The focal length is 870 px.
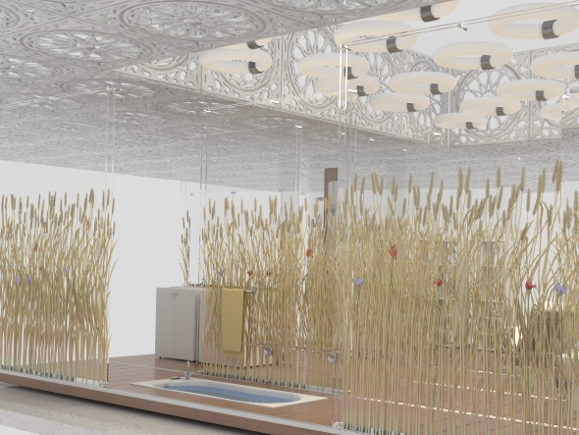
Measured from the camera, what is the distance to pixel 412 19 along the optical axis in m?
6.78

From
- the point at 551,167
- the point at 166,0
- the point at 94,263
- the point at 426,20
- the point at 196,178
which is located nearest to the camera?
the point at 551,167

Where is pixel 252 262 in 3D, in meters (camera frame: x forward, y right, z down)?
(8.05, -0.34, 0.42)

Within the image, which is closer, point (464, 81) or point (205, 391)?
point (464, 81)

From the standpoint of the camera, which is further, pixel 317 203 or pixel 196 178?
pixel 196 178

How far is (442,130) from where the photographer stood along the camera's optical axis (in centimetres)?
542

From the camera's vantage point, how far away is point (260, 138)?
8.07 m

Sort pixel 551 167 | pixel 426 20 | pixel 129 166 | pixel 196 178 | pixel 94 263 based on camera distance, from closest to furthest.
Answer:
pixel 551 167 < pixel 426 20 < pixel 94 263 < pixel 196 178 < pixel 129 166

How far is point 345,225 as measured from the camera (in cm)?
585

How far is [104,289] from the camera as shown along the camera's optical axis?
7516mm

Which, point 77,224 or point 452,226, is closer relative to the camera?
point 452,226

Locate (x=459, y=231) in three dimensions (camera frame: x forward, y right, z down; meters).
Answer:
(5.30, 1.03, 0.08)

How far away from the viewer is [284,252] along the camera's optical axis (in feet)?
25.6

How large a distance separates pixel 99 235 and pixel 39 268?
3.06ft

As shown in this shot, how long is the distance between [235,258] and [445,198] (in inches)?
127

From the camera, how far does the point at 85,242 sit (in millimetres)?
7651

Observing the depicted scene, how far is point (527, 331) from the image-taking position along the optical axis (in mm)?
4984

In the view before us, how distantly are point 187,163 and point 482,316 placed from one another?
5958mm

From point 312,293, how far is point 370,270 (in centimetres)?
194

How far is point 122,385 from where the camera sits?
760cm

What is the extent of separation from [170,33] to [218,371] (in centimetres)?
333

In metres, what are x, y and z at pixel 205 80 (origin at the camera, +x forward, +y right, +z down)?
(8.84, -0.85, -1.38)

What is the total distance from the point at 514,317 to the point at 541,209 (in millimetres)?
639
